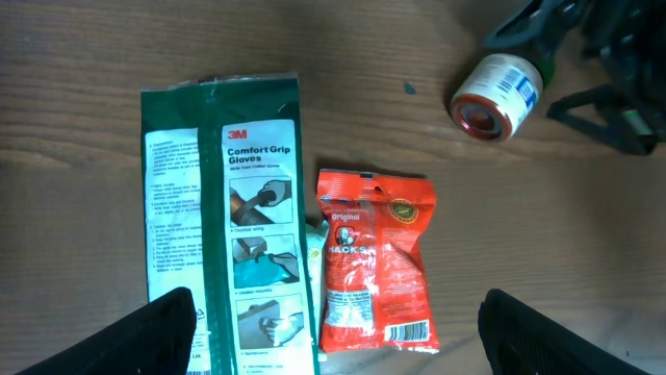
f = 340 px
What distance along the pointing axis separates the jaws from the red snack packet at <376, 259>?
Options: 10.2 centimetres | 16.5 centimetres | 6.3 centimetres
16.5 centimetres
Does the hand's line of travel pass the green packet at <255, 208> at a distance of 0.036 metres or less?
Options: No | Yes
No
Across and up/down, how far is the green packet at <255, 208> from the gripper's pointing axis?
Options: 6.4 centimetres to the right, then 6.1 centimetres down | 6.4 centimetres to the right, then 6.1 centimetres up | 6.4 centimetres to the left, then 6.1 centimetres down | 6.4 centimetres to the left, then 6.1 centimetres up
6.4 centimetres to the left, then 6.1 centimetres down
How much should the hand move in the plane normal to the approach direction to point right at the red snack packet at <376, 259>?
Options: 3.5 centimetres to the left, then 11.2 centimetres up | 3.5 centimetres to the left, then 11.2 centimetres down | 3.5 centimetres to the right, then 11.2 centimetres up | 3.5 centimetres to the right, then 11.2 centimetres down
3.5 centimetres to the right, then 11.2 centimetres down
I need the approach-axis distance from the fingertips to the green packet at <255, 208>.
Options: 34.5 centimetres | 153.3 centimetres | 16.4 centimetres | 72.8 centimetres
16.4 centimetres
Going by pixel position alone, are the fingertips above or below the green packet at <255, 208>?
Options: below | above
below
